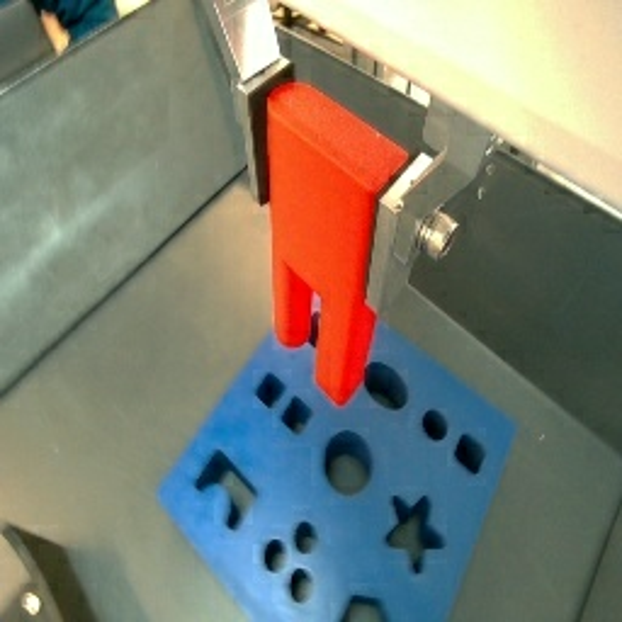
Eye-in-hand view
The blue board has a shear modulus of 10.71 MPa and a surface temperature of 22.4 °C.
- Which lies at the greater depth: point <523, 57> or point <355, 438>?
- point <355, 438>
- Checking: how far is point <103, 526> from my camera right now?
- 0.366 m
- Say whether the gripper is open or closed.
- Closed around a red piece
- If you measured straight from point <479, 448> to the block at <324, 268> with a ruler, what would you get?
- 0.264 m
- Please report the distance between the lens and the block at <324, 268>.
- 0.138 m
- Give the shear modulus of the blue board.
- 10.71 MPa
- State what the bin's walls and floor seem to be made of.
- They seem to be made of grey sheet metal or a similar smooth, rigid panel.
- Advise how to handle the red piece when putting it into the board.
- Grip it firmly, align its prongs with matching holes, and lower it gently.
